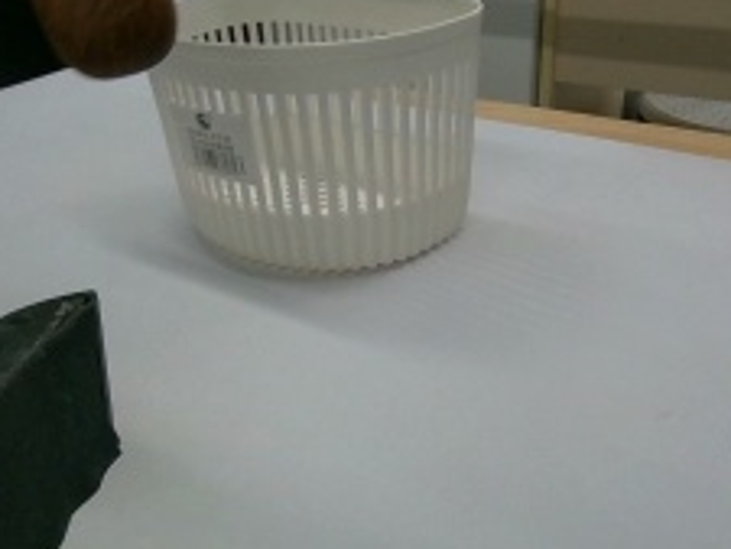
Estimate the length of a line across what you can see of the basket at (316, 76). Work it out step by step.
True size ≈ 13.6 cm
Opposite edges: (151, 79), (475, 79)
Apparent size = 475 − 151 = 324 px
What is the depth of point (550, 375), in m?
0.24
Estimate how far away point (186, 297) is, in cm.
30.3
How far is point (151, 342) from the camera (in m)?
0.28
